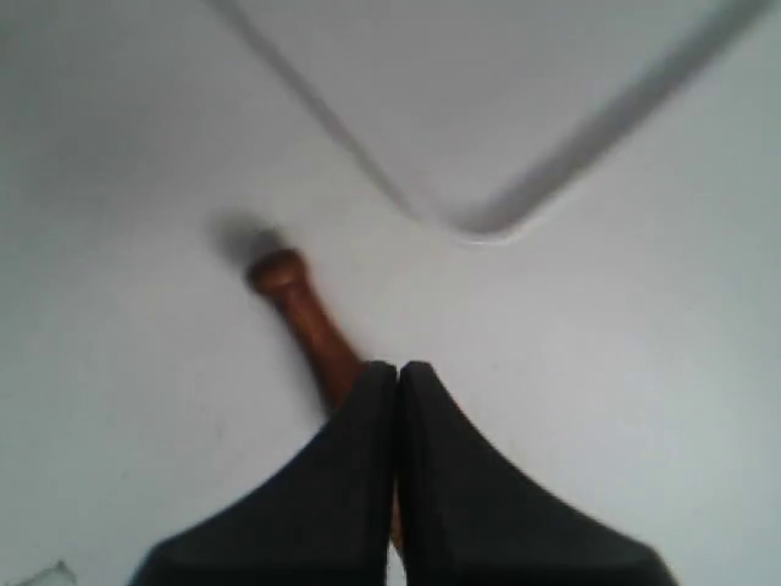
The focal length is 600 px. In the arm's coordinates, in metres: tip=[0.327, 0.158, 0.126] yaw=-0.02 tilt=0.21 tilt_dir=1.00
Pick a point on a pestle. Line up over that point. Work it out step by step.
Pestle: pixel (303, 315)
Where the gripper would land: (353, 293)
Error right in the picture: about -0.020 m
Error up in the picture: about -0.007 m
Picture right, in the arm's axes = (cos(yaw), sin(yaw)) = (cos(-0.02), sin(-0.02)) = (1.000, -0.020)
Picture up, in the arm's axes = (-sin(yaw), cos(yaw)) = (0.020, 1.000)
Move = error right * picture right + error up * picture up = -0.020 * (1.000, -0.020) + (-0.007) * (0.020, 1.000) = (-0.020, -0.007) m
New position = tip + move = (0.327, 0.158) + (-0.020, -0.007) = (0.307, 0.151) m
Distance to move = sqrt((-0.020)^2 + (-0.007)^2) = 0.021 m
Lined up before the move (within 0.02 m)? 0.021 >= 0.02, so no
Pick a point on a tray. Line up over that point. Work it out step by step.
Tray: pixel (488, 225)
Where the gripper would land: (353, 293)
Error right in the picture: about 0.056 m
Error up in the picture: about 0.029 m
Picture right, in the arm's axes = (cos(yaw), sin(yaw)) = (cos(-0.02), sin(-0.02)) = (1.000, -0.020)
Picture up, in the arm's axes = (-sin(yaw), cos(yaw)) = (0.020, 1.000)
Move = error right * picture right + error up * picture up = 0.056 * (1.000, -0.020) + 0.029 * (0.020, 1.000) = (0.057, 0.028) m
New position = tip + move = (0.327, 0.158) + (0.057, 0.028) = (0.384, 0.186) m
Distance to move = sqrt(0.057^2 + 0.028^2) = 0.064 m
Lined up before the move (within 0.02 m)? 0.064 >= 0.02, so no
